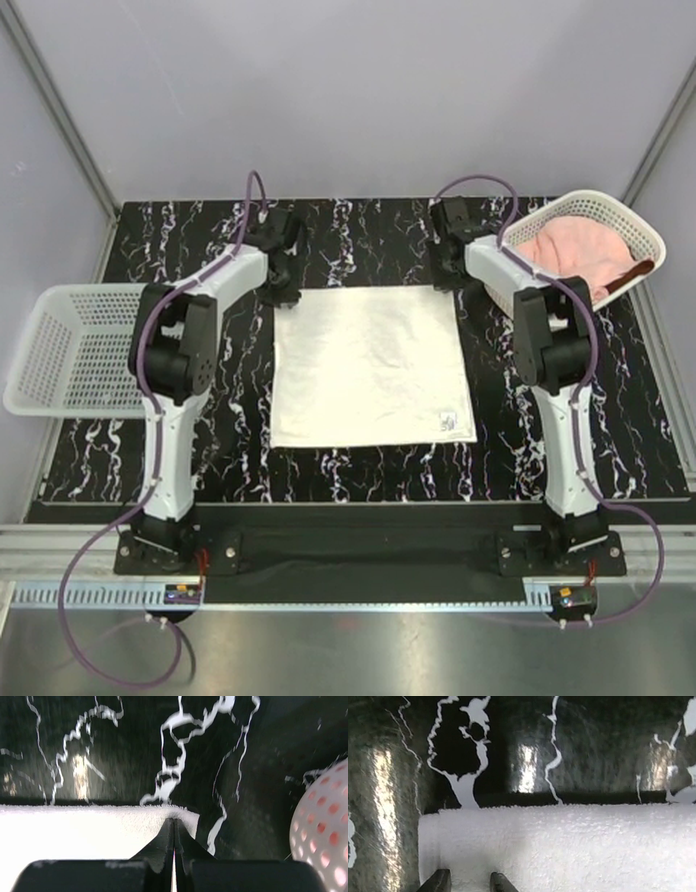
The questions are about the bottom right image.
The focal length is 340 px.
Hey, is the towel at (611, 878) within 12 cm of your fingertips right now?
yep
